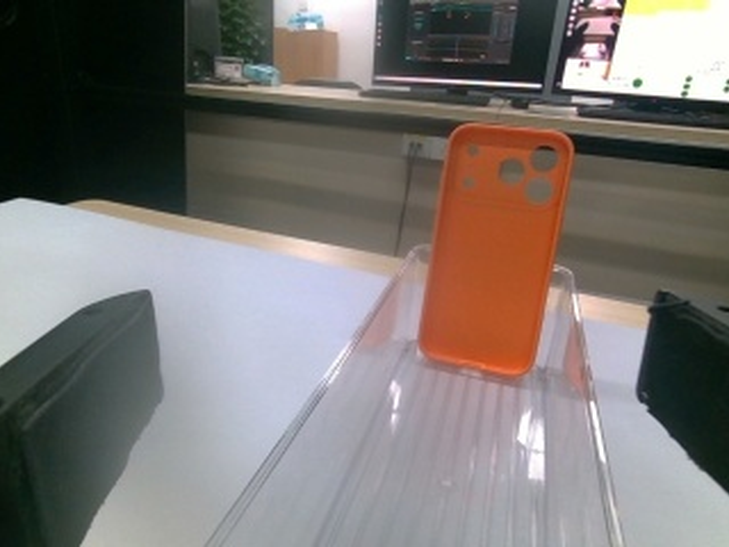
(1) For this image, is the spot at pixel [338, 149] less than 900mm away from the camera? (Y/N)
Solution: N
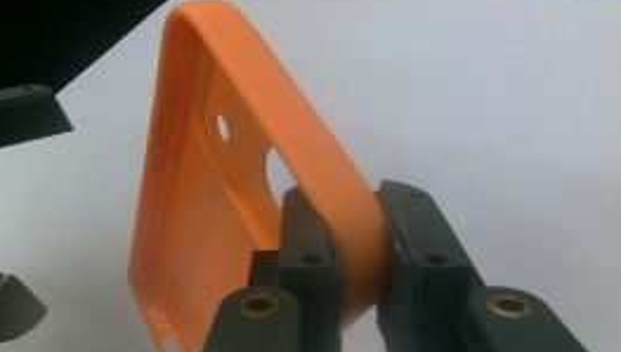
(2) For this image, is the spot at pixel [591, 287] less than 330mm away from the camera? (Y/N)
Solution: Y
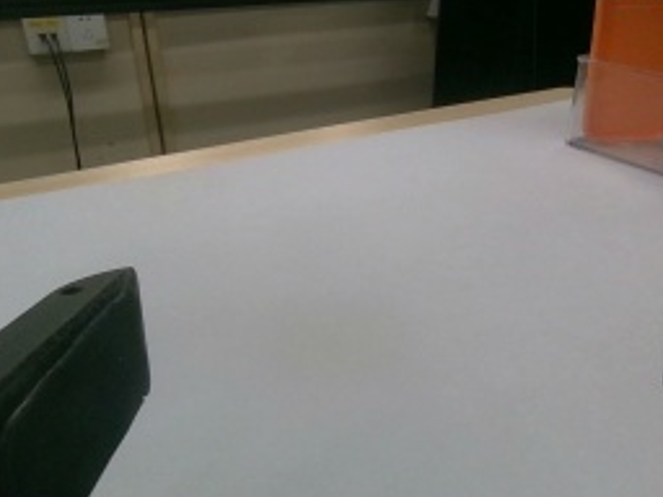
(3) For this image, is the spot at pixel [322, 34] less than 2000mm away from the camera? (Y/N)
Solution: Y
